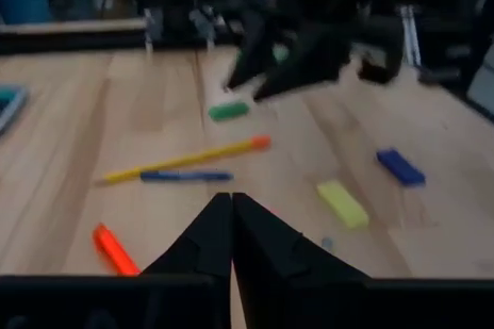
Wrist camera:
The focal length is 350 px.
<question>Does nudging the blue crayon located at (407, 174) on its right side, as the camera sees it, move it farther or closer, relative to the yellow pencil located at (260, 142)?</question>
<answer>closer</answer>
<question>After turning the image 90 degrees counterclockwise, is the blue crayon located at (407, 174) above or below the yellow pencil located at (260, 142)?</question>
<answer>above</answer>
